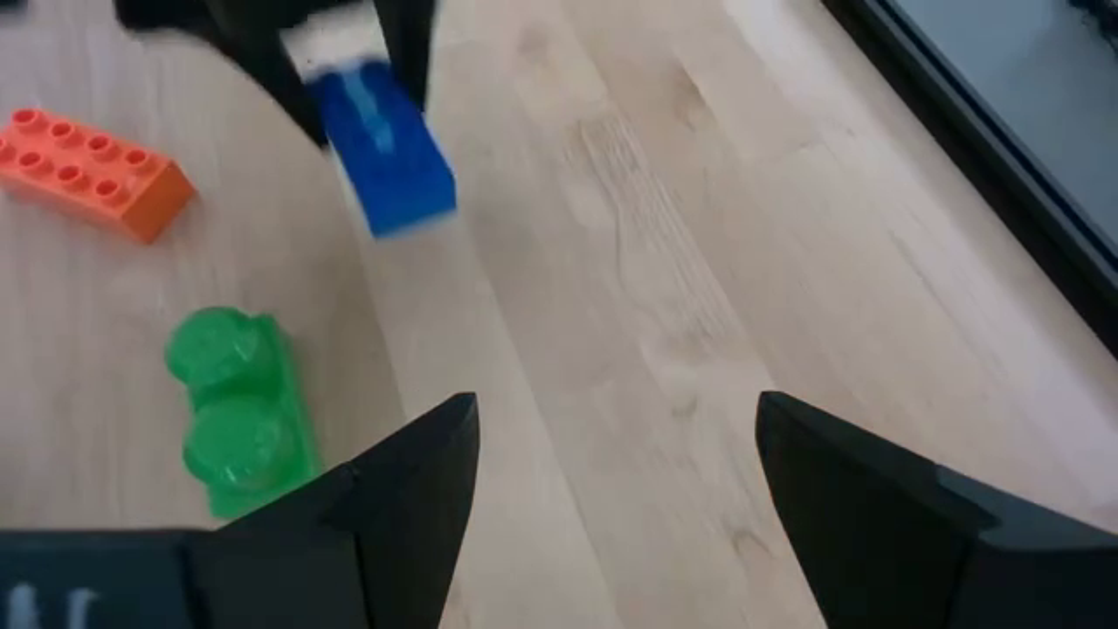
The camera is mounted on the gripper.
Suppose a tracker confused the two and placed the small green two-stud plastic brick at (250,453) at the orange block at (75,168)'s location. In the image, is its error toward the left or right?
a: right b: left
b: left
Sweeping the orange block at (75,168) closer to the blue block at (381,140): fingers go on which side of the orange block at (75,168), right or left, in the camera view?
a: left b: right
a: left
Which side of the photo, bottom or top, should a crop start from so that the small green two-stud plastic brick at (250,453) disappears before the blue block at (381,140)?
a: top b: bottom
b: bottom
